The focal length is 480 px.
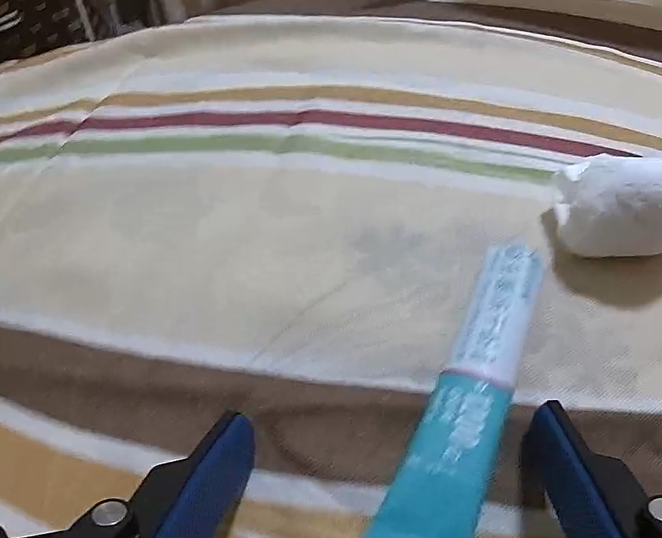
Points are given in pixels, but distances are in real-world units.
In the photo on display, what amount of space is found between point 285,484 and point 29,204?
176 mm

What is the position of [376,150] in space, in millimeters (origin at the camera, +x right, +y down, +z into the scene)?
(18, -47, 188)

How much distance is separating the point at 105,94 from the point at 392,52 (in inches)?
6.54

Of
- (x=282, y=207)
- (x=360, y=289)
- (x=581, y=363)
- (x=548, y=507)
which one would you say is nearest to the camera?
(x=548, y=507)

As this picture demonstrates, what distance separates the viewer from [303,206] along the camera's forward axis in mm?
172

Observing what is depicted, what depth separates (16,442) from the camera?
122mm

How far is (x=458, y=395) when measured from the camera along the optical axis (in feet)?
0.361

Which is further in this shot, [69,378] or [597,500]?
[69,378]

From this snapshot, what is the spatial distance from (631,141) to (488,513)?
180 millimetres

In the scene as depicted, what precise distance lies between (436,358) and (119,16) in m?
1.740

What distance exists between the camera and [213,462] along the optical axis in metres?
0.094

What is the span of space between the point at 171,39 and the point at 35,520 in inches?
10.87

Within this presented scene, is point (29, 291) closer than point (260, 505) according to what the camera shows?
No

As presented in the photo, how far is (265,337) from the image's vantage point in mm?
140

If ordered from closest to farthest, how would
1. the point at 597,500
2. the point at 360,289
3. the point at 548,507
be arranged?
1. the point at 597,500
2. the point at 548,507
3. the point at 360,289

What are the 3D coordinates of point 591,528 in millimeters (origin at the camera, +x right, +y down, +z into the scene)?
(47, 48, 69)

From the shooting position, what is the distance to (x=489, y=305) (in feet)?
0.417

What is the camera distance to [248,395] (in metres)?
0.128

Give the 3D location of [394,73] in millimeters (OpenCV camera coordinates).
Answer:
(30, -99, 227)

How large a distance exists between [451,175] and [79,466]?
0.161 meters

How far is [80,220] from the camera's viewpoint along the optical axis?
0.181 metres

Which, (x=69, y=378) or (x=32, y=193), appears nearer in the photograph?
(x=69, y=378)

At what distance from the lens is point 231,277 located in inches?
6.09
